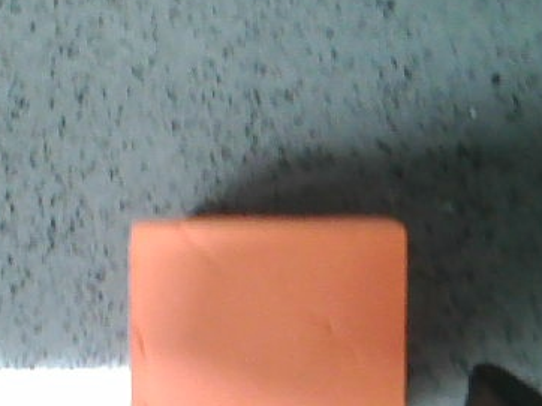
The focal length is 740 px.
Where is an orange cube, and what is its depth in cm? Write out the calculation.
Location: (267, 325)
Edge pixels: (132, 365), (405, 365)
Apparent size = 405 − 132 = 273 px
Actual size ≈ 6.0 cm
Distance from the camera = focal length × actual size / apparent size = 740 × 6.0 / 273 = 16.3 cm
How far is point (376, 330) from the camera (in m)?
0.16
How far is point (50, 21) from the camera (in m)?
0.23
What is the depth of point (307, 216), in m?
0.22
